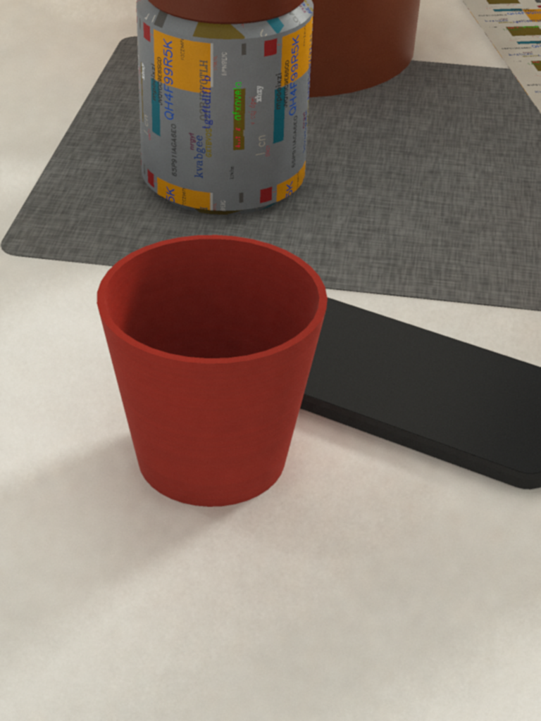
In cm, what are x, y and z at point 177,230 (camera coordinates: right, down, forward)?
(-4.8, -6.6, 68.6)

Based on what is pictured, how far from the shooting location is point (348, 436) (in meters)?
0.56

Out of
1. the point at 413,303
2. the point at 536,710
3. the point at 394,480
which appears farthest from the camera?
the point at 413,303

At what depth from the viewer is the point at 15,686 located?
0.45m

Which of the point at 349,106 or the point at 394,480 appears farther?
the point at 349,106

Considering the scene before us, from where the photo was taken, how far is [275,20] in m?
0.64

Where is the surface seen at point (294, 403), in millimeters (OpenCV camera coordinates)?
(9, 16, 506)

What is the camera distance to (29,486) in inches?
20.84

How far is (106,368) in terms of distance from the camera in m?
0.59

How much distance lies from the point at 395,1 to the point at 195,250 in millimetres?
338

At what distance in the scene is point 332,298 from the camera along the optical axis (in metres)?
0.63

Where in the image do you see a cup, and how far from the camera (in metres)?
[211,403], 0.480 metres

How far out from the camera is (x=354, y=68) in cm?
81.2

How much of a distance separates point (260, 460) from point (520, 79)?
0.43m

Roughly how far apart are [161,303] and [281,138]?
0.577 ft

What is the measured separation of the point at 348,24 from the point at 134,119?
13.8 centimetres

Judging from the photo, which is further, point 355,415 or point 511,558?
point 355,415

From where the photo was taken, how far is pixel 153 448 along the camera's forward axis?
20.03 inches
